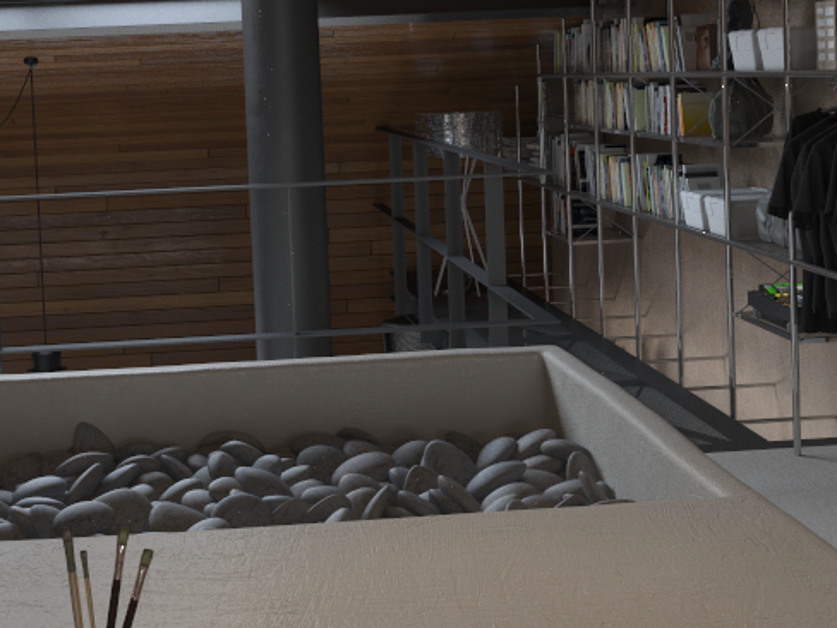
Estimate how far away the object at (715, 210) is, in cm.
566.3
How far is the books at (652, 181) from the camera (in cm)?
644.5
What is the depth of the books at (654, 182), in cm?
639.7
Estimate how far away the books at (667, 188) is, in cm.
620.8
